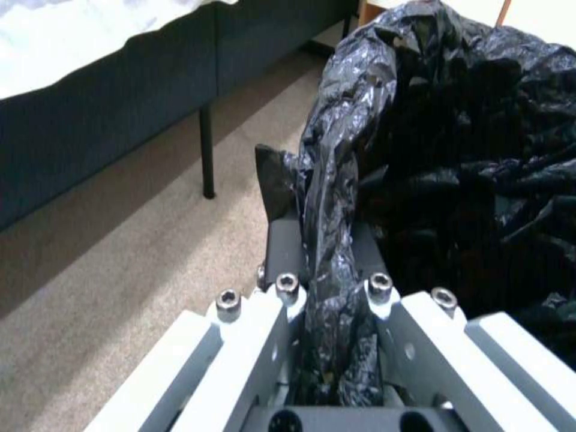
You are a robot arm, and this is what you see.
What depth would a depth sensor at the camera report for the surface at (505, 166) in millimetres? 167 millimeters
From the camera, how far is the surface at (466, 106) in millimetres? 159 millimeters
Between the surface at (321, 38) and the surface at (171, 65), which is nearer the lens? The surface at (171, 65)
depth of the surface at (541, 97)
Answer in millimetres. 154 millimeters
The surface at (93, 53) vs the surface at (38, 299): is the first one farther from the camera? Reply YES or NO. NO
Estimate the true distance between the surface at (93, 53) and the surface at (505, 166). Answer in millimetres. 332 millimeters
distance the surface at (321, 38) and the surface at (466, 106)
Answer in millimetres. 1368 millimeters
